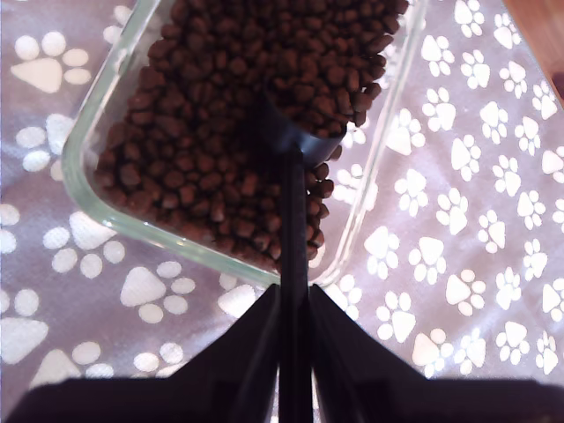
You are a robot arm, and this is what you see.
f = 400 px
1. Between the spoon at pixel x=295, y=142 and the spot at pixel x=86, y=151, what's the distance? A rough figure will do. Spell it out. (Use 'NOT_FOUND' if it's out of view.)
Three inches.
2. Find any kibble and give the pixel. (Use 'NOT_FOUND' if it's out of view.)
x=202, y=151
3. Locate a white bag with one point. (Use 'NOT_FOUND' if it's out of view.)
NOT_FOUND
